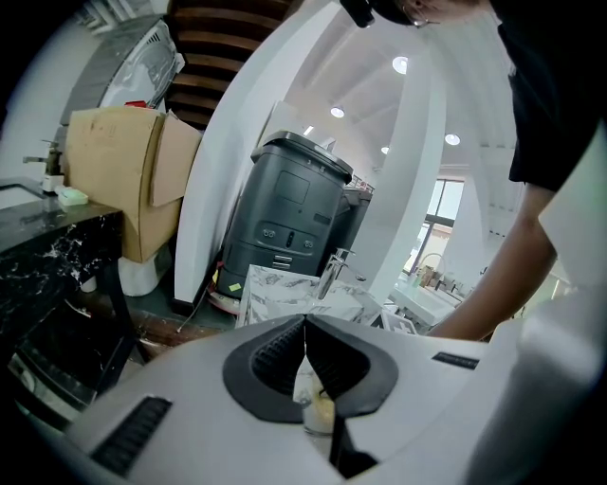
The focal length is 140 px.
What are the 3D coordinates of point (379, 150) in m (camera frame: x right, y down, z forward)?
(2.809, -3.460, 4.336)

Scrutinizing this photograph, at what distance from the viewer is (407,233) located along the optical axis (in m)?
0.589

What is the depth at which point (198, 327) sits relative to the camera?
57.3 cm

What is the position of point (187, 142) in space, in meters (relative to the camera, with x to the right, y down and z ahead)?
(-0.379, -0.334, 0.333)

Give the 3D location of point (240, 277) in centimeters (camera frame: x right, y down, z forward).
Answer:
(-32.9, 17.3, 70.7)

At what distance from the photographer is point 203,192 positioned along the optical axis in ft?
1.550

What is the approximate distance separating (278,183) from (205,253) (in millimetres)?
546

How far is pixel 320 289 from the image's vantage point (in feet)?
1.394

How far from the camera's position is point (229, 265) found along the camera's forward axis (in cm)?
70.0

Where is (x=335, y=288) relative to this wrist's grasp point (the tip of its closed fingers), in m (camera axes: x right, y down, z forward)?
(0.109, 0.109, 0.395)

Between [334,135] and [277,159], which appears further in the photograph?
[334,135]

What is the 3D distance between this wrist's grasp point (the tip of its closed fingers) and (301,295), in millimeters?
325

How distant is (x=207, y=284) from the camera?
31.21 inches

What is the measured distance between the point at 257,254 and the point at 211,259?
19.34 inches

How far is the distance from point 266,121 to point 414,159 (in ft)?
5.189

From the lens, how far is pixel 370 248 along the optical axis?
0.680 meters

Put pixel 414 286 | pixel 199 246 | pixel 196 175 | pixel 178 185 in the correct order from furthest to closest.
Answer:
1. pixel 414 286
2. pixel 199 246
3. pixel 196 175
4. pixel 178 185

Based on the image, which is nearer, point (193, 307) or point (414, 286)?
point (193, 307)

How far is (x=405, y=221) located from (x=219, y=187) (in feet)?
2.936

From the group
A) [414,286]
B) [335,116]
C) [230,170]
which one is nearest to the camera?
[230,170]

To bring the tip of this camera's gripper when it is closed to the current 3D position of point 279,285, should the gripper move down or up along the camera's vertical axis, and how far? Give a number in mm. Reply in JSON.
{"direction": "down", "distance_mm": 72}

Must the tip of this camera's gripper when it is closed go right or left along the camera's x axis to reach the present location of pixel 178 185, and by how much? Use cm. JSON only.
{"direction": "left", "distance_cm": 44.4}

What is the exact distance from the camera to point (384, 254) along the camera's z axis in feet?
1.959

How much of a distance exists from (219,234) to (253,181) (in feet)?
1.904

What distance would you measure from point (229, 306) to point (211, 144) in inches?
30.55

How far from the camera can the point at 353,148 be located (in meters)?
4.314

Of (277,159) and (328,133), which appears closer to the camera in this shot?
(277,159)
